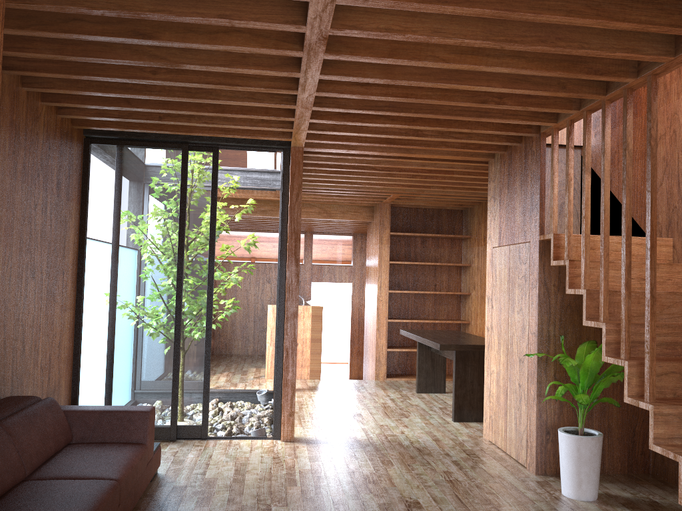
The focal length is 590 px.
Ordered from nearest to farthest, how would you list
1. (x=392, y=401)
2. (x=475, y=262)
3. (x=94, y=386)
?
1. (x=94, y=386)
2. (x=392, y=401)
3. (x=475, y=262)

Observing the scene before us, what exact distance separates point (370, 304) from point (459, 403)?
2915 millimetres

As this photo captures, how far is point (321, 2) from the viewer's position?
224cm

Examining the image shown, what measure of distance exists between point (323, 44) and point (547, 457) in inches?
117

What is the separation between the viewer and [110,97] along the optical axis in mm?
3696

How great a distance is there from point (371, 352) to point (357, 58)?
5.55m

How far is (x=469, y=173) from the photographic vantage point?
5.65 meters

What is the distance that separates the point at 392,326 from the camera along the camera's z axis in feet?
26.4

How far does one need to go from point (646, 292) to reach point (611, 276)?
748 millimetres

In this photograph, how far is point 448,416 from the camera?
5585 mm

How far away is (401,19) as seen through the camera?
2510 mm

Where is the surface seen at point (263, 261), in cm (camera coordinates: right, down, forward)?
(-148, 5, 1002)

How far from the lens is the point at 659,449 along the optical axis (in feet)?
8.80

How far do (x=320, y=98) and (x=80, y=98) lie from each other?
4.93 feet

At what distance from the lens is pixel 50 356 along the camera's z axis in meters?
3.94

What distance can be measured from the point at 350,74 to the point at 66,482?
235cm

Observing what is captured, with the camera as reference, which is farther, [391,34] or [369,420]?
[369,420]

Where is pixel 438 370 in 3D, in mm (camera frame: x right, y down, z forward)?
(1011, 1290, 6793)

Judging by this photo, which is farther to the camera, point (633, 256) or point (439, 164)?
point (439, 164)

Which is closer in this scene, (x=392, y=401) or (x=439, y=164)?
(x=439, y=164)

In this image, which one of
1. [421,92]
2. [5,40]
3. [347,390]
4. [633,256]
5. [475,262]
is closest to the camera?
[5,40]

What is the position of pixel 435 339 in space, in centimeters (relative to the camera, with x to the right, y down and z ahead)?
(82, 78, 570)

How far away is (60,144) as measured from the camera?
13.1 ft
